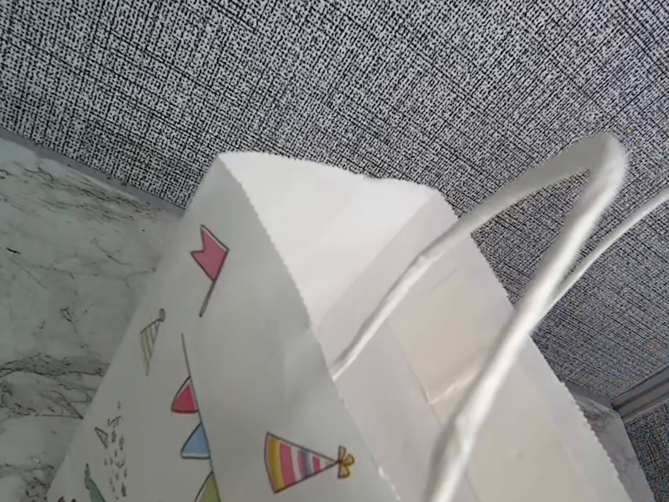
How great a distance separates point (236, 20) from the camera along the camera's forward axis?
436 millimetres

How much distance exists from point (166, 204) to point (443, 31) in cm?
30.4

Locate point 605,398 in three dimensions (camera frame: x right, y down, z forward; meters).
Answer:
(0.485, 0.249, 0.832)

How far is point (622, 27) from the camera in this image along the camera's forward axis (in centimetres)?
45.7

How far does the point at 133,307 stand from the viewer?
0.409 m

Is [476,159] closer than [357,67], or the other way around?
[357,67]

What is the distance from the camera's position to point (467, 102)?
1.611 ft

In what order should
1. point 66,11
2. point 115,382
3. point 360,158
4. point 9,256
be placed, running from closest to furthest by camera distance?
point 115,382
point 9,256
point 66,11
point 360,158

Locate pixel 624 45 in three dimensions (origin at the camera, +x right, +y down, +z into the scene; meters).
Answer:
(0.270, -0.175, 0.466)

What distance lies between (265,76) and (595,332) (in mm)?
590

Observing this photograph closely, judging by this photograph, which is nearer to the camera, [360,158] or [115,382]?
[115,382]

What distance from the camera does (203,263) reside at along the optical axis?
14.4 centimetres

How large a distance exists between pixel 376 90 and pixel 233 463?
408mm

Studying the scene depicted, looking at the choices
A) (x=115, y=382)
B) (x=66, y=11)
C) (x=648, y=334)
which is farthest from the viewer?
(x=648, y=334)

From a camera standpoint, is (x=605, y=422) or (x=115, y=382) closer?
(x=115, y=382)

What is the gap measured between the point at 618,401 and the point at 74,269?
0.872 metres

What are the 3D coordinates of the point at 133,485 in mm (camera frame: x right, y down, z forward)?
(-74, 82, 174)

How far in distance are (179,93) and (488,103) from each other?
0.968 ft

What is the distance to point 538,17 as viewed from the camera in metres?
0.447

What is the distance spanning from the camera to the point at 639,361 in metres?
0.774

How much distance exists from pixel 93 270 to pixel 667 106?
56.9 cm

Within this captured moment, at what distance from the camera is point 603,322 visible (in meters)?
0.711

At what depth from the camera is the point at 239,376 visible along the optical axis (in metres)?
0.127
